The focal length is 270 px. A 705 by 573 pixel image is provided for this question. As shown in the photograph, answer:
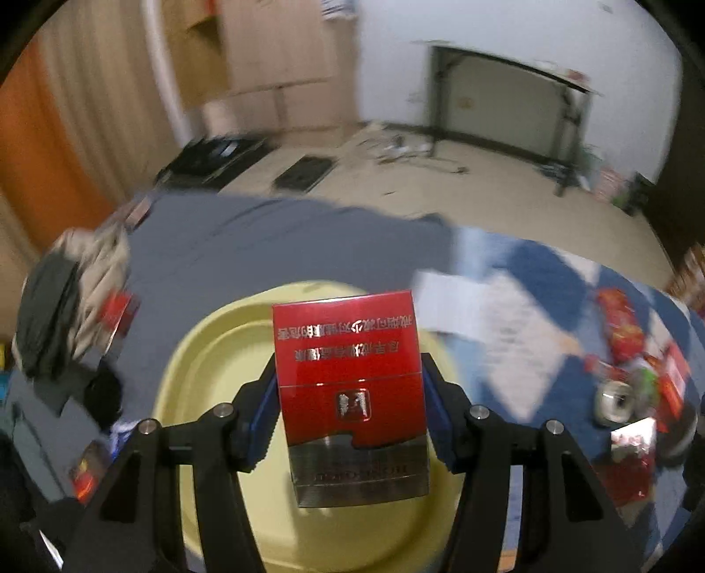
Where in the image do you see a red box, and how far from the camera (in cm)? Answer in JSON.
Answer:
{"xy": [348, 353], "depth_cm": 9.3}

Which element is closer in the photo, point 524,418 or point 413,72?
point 524,418

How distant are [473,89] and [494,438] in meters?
1.934

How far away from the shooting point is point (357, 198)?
116.7 cm

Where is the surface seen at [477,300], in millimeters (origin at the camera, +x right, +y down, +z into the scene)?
(132, 9, 260)

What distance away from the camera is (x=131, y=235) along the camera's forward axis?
1.238ft

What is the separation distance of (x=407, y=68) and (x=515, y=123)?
2.594ft

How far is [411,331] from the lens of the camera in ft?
0.313

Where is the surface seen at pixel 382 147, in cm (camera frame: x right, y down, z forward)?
(18.8, -84.0, 141.9)

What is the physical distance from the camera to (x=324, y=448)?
86 millimetres

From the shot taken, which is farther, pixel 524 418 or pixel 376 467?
pixel 524 418

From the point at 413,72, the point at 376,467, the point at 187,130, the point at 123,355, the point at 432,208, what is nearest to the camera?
the point at 376,467

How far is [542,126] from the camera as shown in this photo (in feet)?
3.990

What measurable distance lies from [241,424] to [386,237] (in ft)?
0.939

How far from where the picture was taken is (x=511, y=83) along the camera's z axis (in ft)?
3.605

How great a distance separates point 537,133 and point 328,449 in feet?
6.781

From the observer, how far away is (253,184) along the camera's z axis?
1.331 metres

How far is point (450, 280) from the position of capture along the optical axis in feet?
0.907

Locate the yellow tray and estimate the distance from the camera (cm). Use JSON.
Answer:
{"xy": [212, 353], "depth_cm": 22.9}
